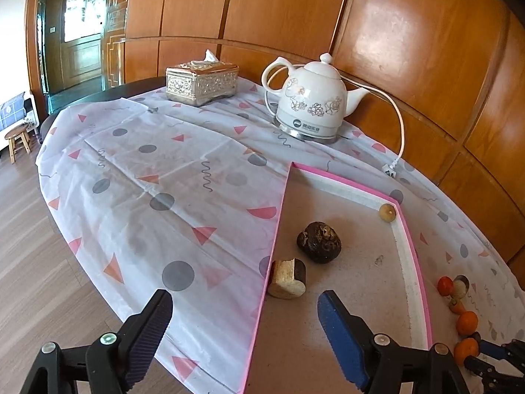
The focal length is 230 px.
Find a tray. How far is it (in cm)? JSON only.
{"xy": [294, 373], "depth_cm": 15.7}
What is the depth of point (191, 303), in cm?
18.9
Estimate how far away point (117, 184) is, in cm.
26.8
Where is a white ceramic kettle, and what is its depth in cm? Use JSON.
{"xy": [315, 99], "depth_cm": 37.5}
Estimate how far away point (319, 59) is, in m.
0.444
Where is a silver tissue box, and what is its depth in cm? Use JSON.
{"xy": [195, 83], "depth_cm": 43.8}
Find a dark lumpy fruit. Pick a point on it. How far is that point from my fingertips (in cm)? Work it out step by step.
Where the fingertips would meet: at (244, 289), depth ≈ 13.1 cm
Dark lumpy fruit: at (319, 240), depth ≈ 22.4 cm
Ahead = object depth - fingertip depth = 22.4 - 13.1 = 9.3 cm
Right of the fingertips ≈ 7.7 cm
Down from the fingertips ≈ -2.4 cm
Straight-line distance = √(ahead² + right² + down²) = √(9.3² + 7.7² + (-2.4)²) = 12.3 cm
